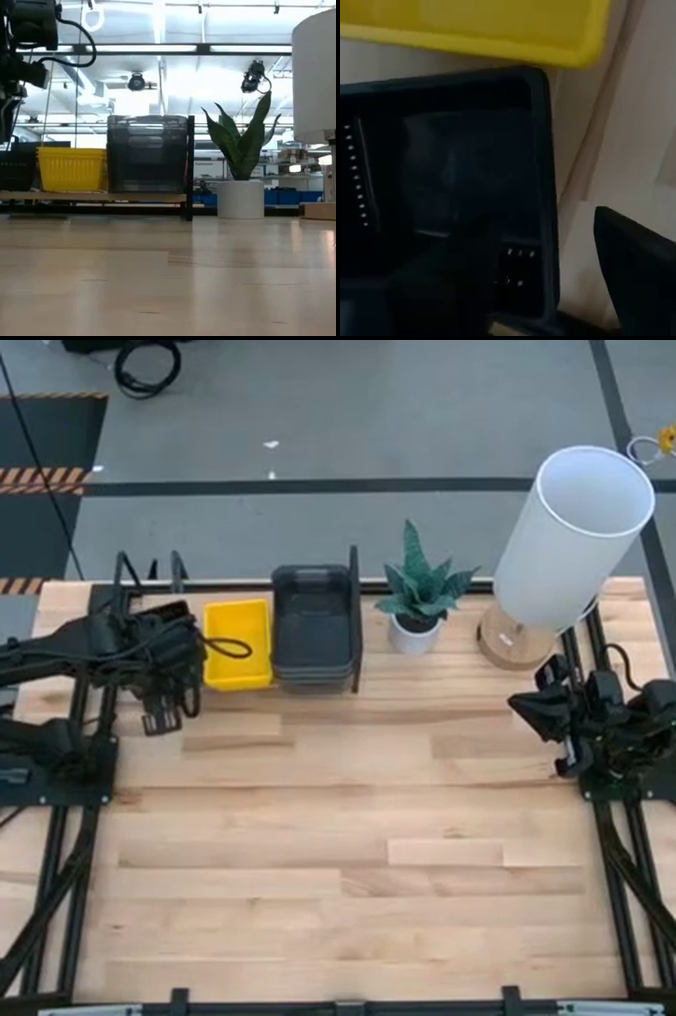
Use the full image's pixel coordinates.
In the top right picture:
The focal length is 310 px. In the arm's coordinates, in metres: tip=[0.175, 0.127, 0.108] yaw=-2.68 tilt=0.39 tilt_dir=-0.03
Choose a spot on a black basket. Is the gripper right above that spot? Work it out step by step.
Black basket: at (410, 177)
Spot straight below the gripper: (597, 168)
Error right in the picture ≈ -0.144 m
Error up in the picture ≈ -0.010 m
Picture right, in the arm's axes = (cos(yaw), sin(yaw)) = (cos(-2.68), sin(-2.68)) = (-0.895, -0.445)
Picture up, in the arm's axes = (-sin(yaw), cos(yaw)) = (0.445, -0.895)
Move = error right × picture right + error up × picture up = -0.144 × (-0.895, -0.445) + (-0.010) × (0.445, -0.895) = (0.124, 0.073) m
New position = tip + move = (0.175, 0.127) + (0.124, 0.073) = (0.299, 0.200) m
Distance to move = √(0.124² + 0.073²) = 0.144 m
Lined up (within 0.02 m)? 0.144 ≥ 0.02, so no
